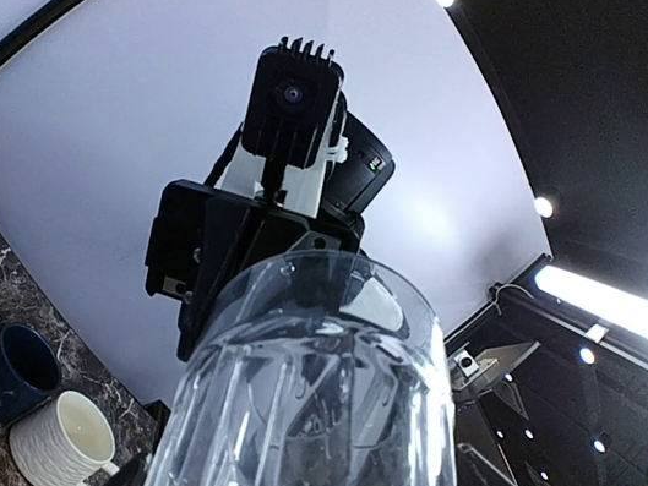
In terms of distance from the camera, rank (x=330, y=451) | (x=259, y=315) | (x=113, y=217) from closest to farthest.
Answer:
(x=330, y=451) → (x=259, y=315) → (x=113, y=217)

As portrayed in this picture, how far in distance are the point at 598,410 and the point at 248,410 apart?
4415 millimetres

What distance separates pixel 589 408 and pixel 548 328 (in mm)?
3700

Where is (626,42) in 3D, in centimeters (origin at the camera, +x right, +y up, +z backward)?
(155.4, 101.6, -159.4)

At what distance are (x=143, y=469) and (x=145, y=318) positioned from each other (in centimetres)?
71.0

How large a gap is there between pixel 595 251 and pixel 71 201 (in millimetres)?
2897

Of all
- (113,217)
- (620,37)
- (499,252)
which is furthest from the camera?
(620,37)

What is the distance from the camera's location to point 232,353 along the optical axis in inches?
3.39

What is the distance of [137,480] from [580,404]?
4586 millimetres

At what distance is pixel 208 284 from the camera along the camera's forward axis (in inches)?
5.63

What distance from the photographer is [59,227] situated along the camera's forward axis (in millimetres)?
649

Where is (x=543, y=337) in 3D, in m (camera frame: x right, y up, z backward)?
(0.450, -0.189, -0.767)

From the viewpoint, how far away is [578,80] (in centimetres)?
202.1

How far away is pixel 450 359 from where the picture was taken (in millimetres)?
900

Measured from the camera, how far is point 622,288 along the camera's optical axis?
608 millimetres

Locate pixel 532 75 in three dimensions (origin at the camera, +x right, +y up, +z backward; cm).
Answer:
(135.9, 108.0, -235.6)

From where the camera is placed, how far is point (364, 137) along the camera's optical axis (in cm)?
25.8

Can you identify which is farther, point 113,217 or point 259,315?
point 113,217

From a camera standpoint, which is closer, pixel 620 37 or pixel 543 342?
pixel 543 342

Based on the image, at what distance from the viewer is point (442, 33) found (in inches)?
30.68

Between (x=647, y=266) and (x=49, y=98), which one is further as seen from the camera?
(x=647, y=266)

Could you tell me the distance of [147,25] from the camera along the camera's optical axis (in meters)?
0.633

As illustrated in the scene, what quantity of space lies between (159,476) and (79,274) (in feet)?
2.412
